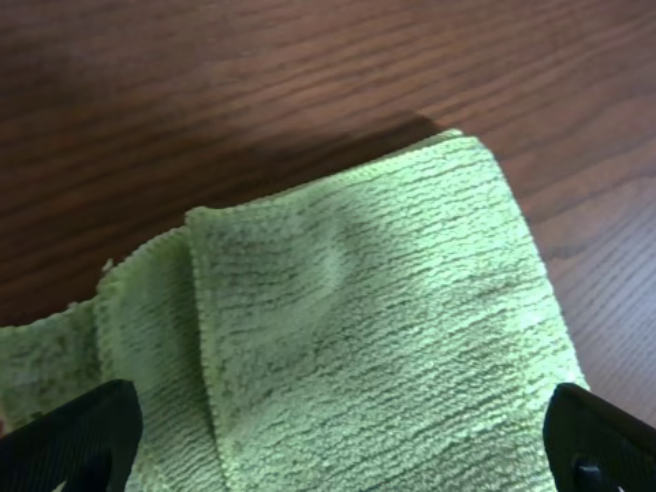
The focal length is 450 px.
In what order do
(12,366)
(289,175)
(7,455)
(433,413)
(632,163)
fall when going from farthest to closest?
(632,163), (289,175), (433,413), (12,366), (7,455)

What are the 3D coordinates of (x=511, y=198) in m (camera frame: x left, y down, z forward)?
(-0.065, -0.017, 0.155)

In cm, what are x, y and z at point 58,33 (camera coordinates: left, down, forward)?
(8.0, -6.3, 13.2)

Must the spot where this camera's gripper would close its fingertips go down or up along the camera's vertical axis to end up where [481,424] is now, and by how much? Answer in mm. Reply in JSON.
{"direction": "down", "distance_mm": 20}

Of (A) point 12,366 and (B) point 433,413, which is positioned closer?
(A) point 12,366

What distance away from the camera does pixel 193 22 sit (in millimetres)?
148

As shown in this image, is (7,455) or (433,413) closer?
(7,455)

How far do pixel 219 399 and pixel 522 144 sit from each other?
167 mm

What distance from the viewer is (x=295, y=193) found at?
0.416 ft

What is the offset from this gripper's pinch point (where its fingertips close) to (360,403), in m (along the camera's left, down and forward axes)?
(-0.008, 0.011, 0.030)

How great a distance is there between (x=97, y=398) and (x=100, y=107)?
0.089 metres

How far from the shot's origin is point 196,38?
0.148 m

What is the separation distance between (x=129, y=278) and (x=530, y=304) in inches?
4.86

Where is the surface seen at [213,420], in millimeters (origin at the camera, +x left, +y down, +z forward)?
(28, 43, 109)

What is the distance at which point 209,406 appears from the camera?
0.110 m

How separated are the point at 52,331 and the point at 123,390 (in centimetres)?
3.0

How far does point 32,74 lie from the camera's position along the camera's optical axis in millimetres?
128

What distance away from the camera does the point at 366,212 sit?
0.435 ft

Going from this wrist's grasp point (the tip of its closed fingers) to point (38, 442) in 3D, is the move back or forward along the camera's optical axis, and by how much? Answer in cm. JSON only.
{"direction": "back", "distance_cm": 2.8}

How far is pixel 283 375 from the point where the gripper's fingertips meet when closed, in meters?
0.027

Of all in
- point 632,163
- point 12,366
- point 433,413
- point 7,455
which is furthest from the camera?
point 632,163

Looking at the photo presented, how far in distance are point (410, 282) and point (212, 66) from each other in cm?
9.6

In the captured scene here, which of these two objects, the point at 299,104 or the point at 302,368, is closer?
the point at 302,368

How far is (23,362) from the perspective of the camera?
0.105 metres

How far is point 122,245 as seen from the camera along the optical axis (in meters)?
0.130

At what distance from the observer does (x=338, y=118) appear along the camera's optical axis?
163 mm

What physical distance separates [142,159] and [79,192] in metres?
0.020
